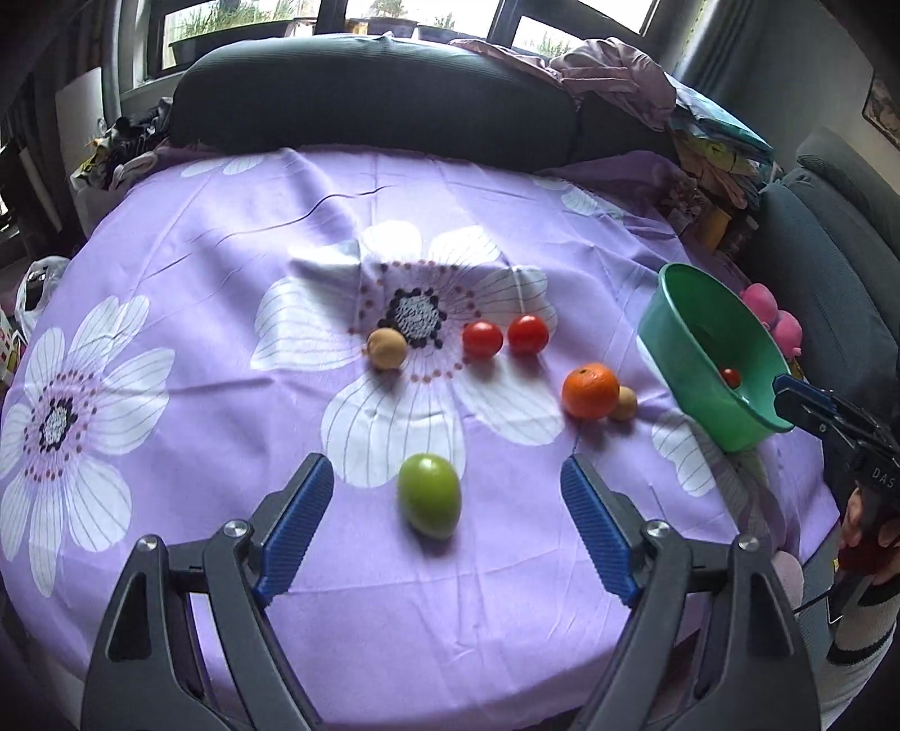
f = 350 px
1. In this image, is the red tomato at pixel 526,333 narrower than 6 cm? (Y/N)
Y
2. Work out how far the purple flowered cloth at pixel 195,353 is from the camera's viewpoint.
19.1 cm
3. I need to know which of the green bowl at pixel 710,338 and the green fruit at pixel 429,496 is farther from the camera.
The green bowl
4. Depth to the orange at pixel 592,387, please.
22.0 cm
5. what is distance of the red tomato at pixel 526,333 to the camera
25.6 cm
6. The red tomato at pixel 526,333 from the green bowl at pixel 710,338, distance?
27.6 cm
